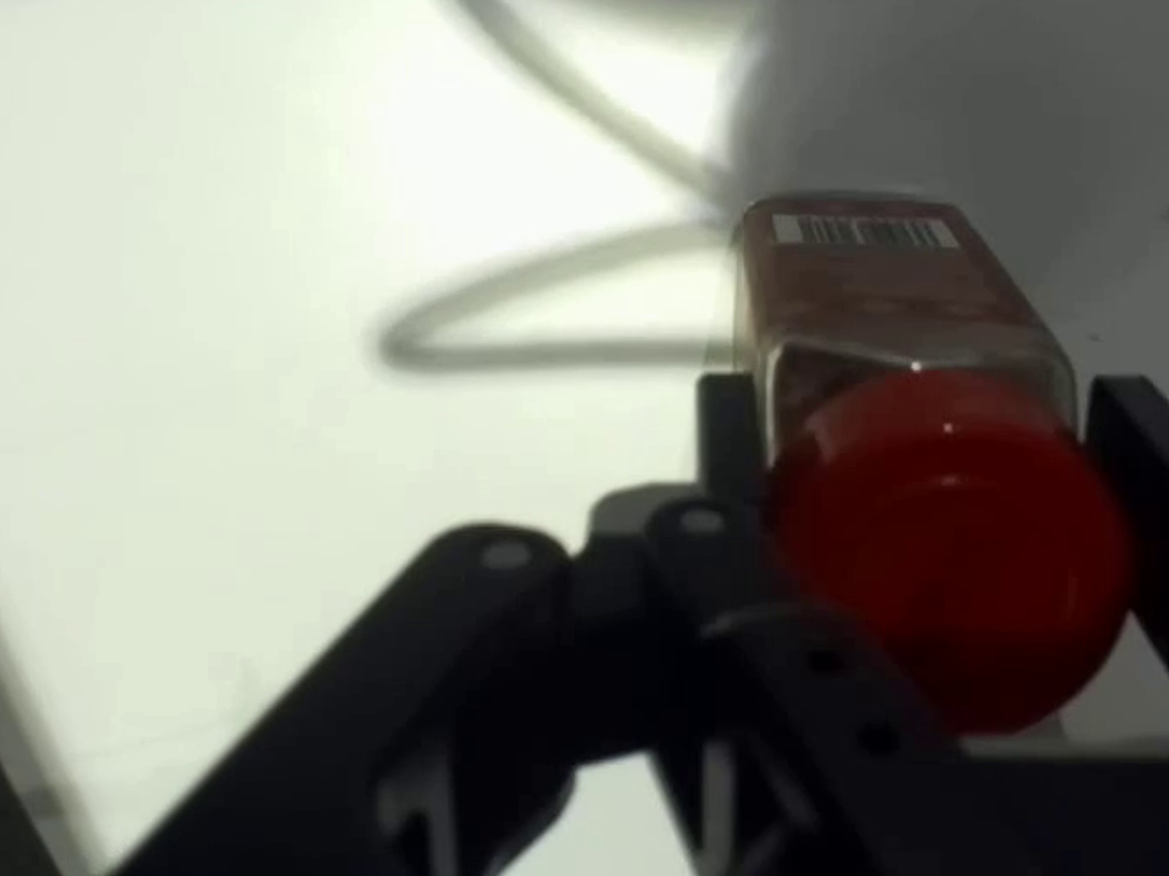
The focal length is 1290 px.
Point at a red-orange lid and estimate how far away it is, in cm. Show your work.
Location: (949, 529)
Edges: (827, 402), (1100, 665)
Size in the image = sqrt((1100 - 827)^2 + (665 - 402)^2) = 379 px
Real size ≈ 4.3 cm
Distance from the camera = focal length * real size / size in the image = 1290 * 4.3 / 379 = 14.6 cm
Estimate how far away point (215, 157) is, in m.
0.264
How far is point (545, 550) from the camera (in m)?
0.120
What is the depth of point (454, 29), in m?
0.254
